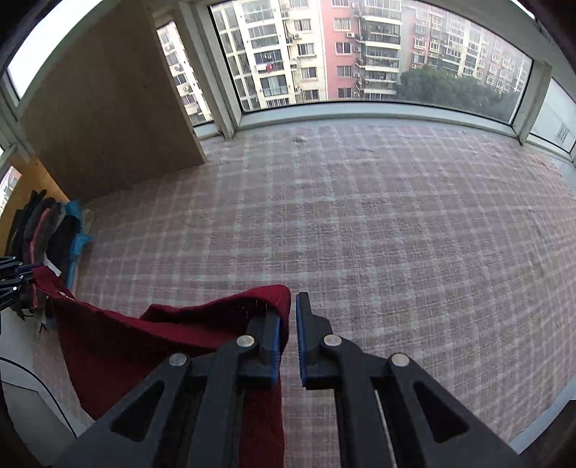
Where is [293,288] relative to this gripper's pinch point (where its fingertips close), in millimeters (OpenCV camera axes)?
(5, 18, 124)

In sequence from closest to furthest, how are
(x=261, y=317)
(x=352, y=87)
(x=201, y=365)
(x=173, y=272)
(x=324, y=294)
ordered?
1. (x=201, y=365)
2. (x=261, y=317)
3. (x=324, y=294)
4. (x=173, y=272)
5. (x=352, y=87)

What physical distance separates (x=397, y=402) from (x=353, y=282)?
197 mm

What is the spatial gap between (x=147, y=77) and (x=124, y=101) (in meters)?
0.07

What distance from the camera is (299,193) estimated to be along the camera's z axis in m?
0.32

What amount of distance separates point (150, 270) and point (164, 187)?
177mm

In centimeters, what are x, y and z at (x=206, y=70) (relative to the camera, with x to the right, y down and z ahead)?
(-13.8, -29.0, 27.3)

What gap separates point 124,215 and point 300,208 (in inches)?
14.46

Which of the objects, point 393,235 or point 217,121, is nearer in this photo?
point 393,235

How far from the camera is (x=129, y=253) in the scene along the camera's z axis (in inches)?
12.59

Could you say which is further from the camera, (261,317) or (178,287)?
(178,287)

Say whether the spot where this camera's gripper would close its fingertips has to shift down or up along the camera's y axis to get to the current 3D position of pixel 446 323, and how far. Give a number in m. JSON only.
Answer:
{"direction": "down", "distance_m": 0.061}

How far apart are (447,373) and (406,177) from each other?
0.935 ft

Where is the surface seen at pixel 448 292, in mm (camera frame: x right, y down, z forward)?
(197, 63, 215)

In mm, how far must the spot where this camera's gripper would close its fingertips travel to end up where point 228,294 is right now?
155

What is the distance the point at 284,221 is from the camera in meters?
0.30

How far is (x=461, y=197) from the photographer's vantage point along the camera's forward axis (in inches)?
10.69

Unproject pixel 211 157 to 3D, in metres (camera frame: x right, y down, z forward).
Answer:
(-0.152, -0.165, 0.396)

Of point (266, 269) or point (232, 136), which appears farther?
point (232, 136)

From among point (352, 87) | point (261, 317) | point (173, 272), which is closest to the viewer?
point (261, 317)

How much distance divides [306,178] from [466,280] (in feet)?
0.90

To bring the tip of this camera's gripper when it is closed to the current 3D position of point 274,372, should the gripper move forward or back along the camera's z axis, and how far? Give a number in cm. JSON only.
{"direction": "back", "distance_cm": 5.9}

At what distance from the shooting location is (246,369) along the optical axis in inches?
2.77

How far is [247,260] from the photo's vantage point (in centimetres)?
28.0

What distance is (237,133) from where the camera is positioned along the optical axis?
0.42m

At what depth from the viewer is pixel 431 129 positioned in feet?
1.16

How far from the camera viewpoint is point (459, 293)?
211 millimetres
